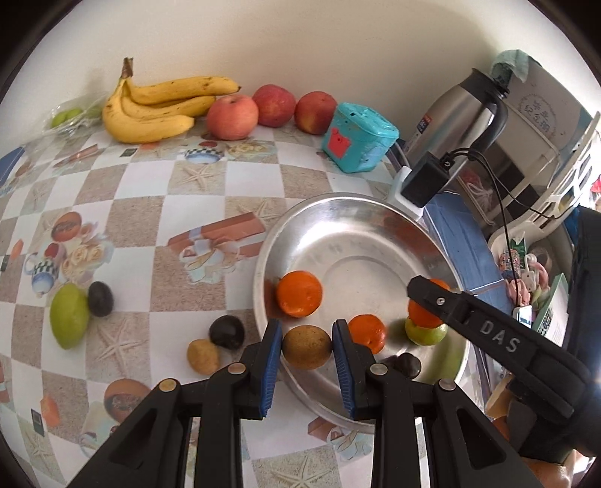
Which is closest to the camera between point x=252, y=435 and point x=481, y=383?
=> Point x=252, y=435.
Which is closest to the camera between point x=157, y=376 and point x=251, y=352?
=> Point x=251, y=352.
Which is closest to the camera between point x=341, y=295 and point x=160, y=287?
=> Point x=160, y=287.
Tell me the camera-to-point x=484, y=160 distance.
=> Approx. 21.3 cm.
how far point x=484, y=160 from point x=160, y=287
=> Approx. 39.3 cm.
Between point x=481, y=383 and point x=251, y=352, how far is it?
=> Approx. 30.6 cm.
